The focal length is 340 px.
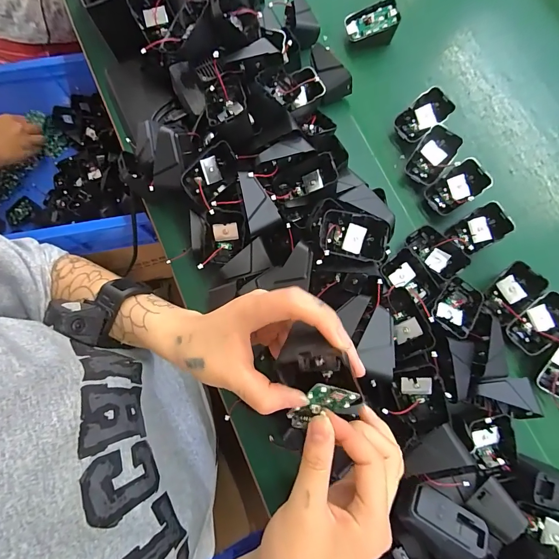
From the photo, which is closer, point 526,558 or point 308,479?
point 308,479

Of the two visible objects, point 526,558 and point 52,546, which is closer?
point 52,546

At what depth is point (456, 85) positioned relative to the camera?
1.565 ft

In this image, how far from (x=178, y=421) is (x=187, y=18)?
0.460 meters

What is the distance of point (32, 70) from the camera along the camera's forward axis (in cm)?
70.7

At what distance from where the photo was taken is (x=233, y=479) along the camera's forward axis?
0.445 metres

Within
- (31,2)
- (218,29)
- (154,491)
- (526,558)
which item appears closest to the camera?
(154,491)

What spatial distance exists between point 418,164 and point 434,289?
0.167 m

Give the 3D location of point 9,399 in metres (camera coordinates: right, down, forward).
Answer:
(-0.149, 0.066, 0.186)

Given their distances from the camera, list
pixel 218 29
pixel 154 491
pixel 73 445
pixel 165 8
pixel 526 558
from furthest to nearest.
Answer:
pixel 165 8, pixel 218 29, pixel 526 558, pixel 154 491, pixel 73 445

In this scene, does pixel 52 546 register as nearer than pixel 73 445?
Yes

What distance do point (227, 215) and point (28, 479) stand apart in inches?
10.73

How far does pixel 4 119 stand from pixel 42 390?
29.35 inches

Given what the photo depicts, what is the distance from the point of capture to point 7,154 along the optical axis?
2.267 feet

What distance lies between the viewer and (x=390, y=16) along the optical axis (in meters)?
0.460

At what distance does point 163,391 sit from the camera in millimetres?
368

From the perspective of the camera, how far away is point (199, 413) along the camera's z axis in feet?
1.296

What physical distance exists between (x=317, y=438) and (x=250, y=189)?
0.799ft

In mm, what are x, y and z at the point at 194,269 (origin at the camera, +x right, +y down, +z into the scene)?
(-103, -12, 406)

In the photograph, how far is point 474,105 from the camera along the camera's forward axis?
0.469 meters

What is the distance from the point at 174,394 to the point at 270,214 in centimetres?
22.8

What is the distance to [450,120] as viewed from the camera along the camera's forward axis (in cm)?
46.6

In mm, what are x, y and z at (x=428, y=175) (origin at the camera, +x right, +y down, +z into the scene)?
(189, -132, 427)
